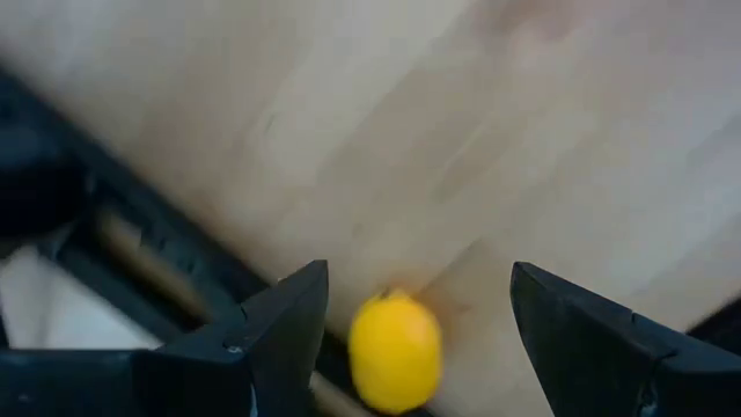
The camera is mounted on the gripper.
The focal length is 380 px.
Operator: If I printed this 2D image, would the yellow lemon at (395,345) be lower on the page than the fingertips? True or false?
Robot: true
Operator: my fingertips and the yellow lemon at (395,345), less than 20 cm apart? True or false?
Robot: true
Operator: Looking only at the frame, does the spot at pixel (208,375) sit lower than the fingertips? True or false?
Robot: true
